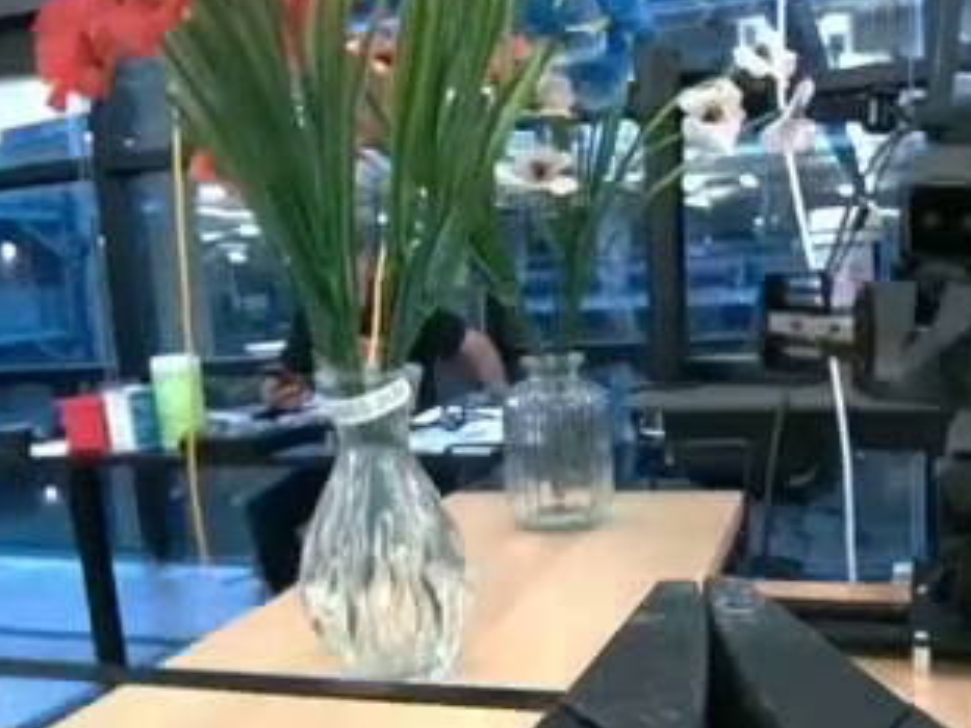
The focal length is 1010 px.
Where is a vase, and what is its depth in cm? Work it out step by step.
Pixel: (382, 557)
Edge pixels: (382, 373), (382, 679)
Span in pixels = 679 - 373 = 306 px
Real span ≈ 10.8 cm
Depth = focal length * real span / span in pixels = 1010 * 10.8 / 306 = 35.6 cm
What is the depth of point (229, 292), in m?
3.546
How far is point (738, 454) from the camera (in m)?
1.080
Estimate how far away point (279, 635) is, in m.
0.433
